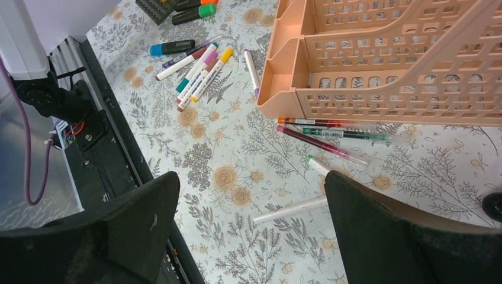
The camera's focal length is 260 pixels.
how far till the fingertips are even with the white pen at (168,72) To be level with the white pen at (168,72), the gripper must still advance 36.7 centimeters.
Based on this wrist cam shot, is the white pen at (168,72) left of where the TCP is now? yep
